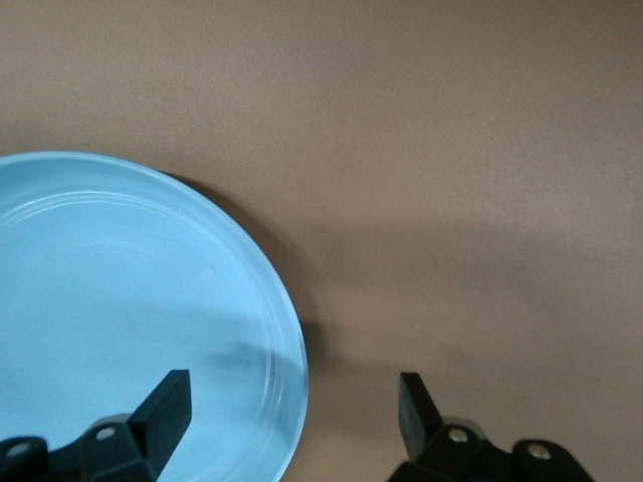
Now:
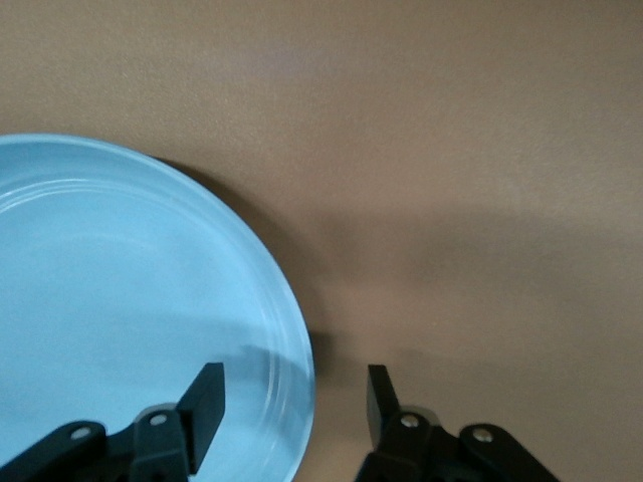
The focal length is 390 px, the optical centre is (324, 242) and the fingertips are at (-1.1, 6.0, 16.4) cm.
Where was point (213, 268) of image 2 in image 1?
[216, 274]
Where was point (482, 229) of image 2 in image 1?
[461, 242]
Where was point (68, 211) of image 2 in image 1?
[83, 220]
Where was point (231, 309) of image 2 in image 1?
[231, 313]
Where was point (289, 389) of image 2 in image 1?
[285, 384]
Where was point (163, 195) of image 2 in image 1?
[172, 207]
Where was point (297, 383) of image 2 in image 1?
[291, 378]
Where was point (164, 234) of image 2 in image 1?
[171, 243]
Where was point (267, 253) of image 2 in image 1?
[267, 262]
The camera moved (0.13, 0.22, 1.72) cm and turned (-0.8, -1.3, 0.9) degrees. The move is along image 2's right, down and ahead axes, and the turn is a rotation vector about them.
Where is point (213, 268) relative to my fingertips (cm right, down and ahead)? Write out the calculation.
Match in image 1: (216, 274)
Lens distortion: small
With the camera's turn undone = (216, 274) rotated by (0.8, 1.3, -0.9) degrees = (226, 270)
Disparity in x = 226 - 213 = 13 px
Pixels from centre = 226 - 324 = -98 px
Depth = (focal length * move right - pixels from centre * move ahead) / disparity = (390 * 0.13 - (-98) * 1.72) / 13 = (50.7 - (-168.56)) / 13 = 219.26 / 13 = 16.9 cm
Right of the camera = (x - centre x) * depth / focal length = (213 - 324) * 16.9 / 390 = -4.8 cm
Down from the camera = (y - centre y) * depth / focal length = (268 - 242) * 16.9 / 390 = 1.1 cm
Offset = (right, down, depth) - fingertips = (-4.8, 1.1, 16.9) - (-1.1, 6.0, 16.4) = (-3.7, -4.9, 0.5) cm
Between the fingers? no
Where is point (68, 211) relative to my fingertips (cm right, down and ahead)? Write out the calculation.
Match in image 1: (83, 220)
Lens distortion: small
With the camera's turn undone = (83, 220) rotated by (0.8, 1.3, -0.9) degrees = (95, 219)
Disparity in x = 95 - 68 = 27 px
Pixels from centre = 95 - 324 = -229 px
Depth = (focal length * move right - pixels from centre * move ahead) / disparity = (390 * 0.13 - (-229) * 1.72) / 27 = (50.7 - (-393.88)) / 27 = 444.58 / 27 = 16.5 cm
Right of the camera = (x - centre x) * depth / focal length = (68 - 324) * 16.5 / 390 = -10.8 cm
Down from the camera = (y - centre y) * depth / focal length = (211 - 242) * 16.5 / 390 = -1.3 cm
Offset = (right, down, depth) - fingertips = (-10.8, -1.3, 16.5) - (-1.1, 6.0, 16.4) = (-9.7, -7.3, 0.1) cm
Between the fingers? no
